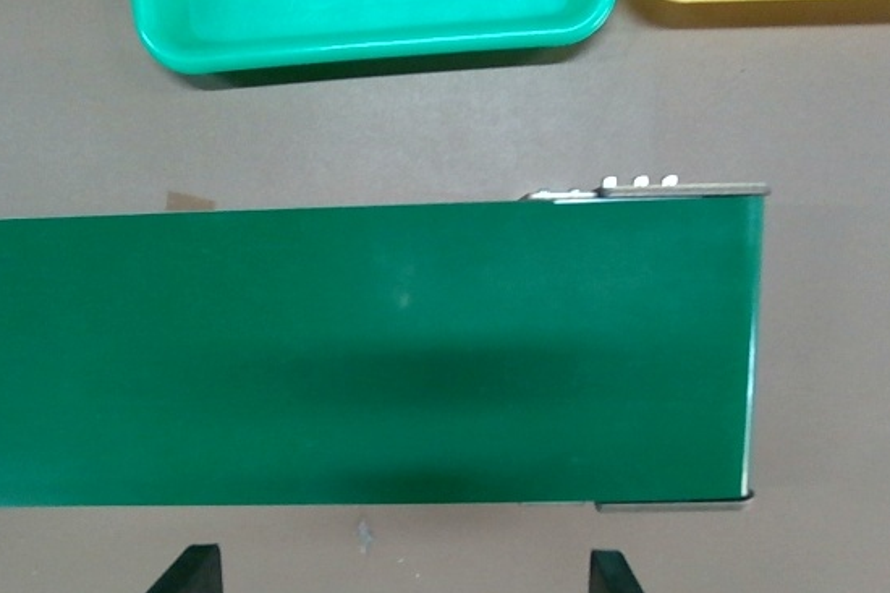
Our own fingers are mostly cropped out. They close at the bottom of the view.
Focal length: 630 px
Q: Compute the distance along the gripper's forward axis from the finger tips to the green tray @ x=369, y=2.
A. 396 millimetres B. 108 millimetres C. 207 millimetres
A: C
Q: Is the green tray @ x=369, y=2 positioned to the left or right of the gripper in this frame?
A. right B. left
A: B
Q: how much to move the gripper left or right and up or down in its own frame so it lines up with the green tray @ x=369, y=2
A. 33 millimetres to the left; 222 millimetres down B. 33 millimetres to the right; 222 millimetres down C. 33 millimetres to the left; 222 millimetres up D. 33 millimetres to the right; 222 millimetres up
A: C
